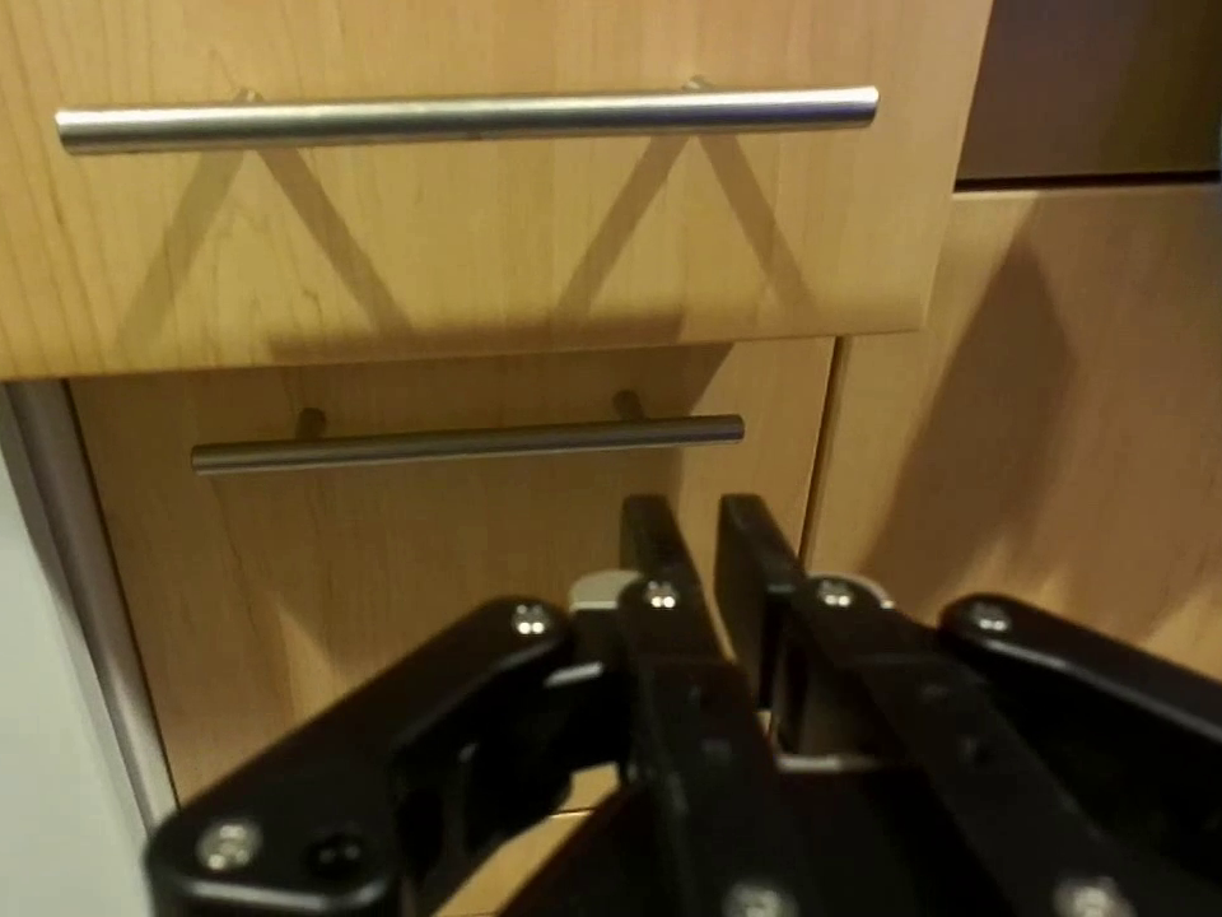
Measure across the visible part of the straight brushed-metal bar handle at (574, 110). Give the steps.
Physical size: about 20.6 cm
Endpoints: (56, 128), (877, 101)
Size in the image = sqrt((877 - 56)^2 + (128 - 101)^2) = 821 px
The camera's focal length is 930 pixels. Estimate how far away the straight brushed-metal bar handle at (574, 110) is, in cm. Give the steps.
Distance from the camera = focal length * physical size / size in the image = 930 * 20.6 / 821 = 23.3 cm
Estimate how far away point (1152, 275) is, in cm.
38.8
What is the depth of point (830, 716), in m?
0.113
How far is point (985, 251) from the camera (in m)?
0.372
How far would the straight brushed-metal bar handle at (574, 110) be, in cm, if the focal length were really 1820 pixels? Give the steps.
Distance from the camera = focal length * physical size / size in the image = 1820 * 20.6 / 821 = 45.7 cm
